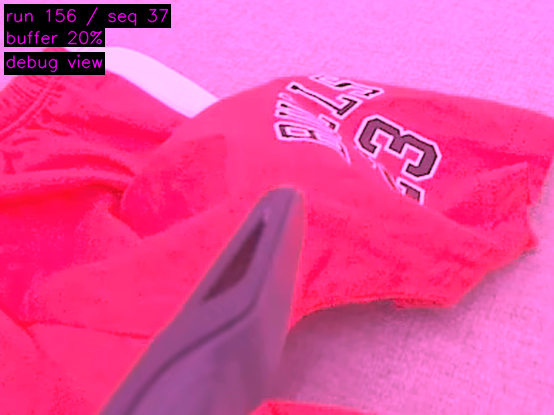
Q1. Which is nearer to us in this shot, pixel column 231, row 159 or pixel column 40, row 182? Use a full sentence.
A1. Comparing pixel column 231, row 159 with pixel column 40, row 182, the nearer to the camera is pixel column 231, row 159.

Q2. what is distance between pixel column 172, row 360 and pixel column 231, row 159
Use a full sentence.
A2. Measured point to point, pixel column 172, row 360 and pixel column 231, row 159 are 155 mm apart.

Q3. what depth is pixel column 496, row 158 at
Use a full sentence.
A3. In this image, the depth of pixel column 496, row 158 is roughly 245 mm.

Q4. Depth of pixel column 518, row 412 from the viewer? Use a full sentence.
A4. The camera's distance to pixel column 518, row 412 comes out to 207 mm.

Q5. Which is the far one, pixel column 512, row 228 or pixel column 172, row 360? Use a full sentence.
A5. Between pixel column 512, row 228 and pixel column 172, row 360, the one lying at greater depth is pixel column 512, row 228.

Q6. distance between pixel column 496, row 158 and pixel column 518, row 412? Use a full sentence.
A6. distance from pixel column 496, row 158 to pixel column 518, row 412 is roughly 90 mm

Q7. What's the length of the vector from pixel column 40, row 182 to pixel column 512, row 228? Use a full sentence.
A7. The direct distance between pixel column 40, row 182 and pixel column 512, row 228 works out to 169 mm.

